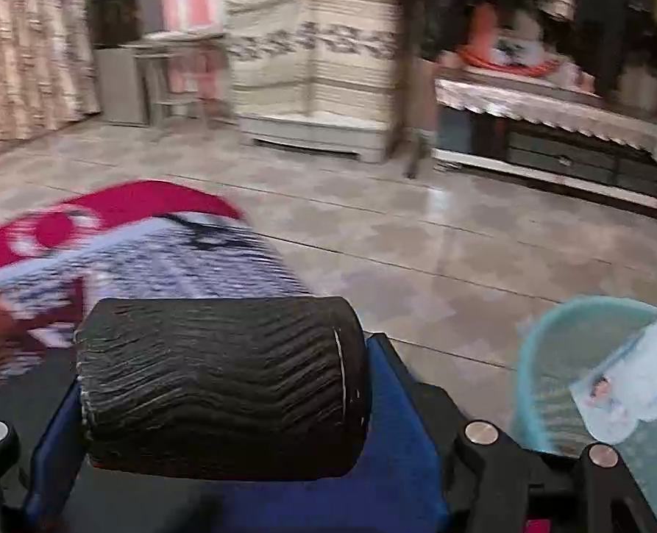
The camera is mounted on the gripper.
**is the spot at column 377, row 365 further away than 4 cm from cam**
Yes.

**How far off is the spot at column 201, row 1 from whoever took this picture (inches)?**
88.8 in.

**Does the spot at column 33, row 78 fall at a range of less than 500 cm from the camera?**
Yes.

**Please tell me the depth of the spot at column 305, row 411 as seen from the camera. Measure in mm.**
100 mm.

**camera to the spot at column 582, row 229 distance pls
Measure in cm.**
156.3 cm.

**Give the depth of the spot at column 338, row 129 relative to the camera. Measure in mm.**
1928 mm.

